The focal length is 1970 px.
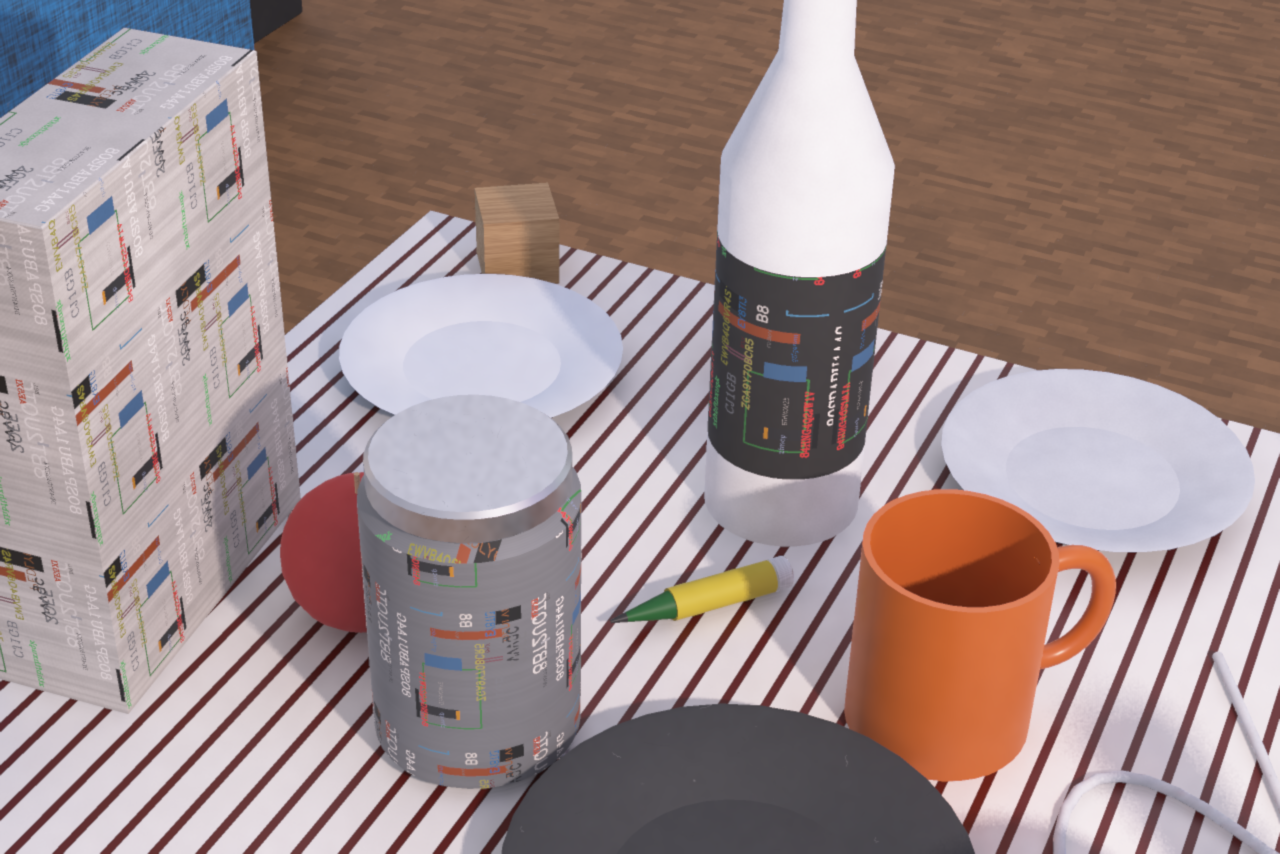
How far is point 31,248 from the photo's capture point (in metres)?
0.709

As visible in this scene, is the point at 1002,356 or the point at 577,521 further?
the point at 1002,356

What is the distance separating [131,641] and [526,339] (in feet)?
1.059

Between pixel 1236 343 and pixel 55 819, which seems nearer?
pixel 55 819

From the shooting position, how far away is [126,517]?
803 mm

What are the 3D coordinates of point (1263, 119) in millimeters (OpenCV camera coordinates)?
(943, -465, 2984)

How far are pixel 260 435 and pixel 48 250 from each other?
0.212 metres

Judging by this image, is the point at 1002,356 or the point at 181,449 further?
the point at 1002,356

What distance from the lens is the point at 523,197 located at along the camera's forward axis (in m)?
1.128

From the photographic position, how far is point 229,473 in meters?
0.884

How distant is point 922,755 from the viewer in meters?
0.812

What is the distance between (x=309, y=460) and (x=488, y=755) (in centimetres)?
25.3

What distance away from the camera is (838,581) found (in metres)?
0.922

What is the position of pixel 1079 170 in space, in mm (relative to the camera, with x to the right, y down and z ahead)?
(632, -369, 2838)

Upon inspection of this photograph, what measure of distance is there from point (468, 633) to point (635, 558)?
19.2cm

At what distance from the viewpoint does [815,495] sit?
3.042ft

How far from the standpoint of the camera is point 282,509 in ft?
3.102
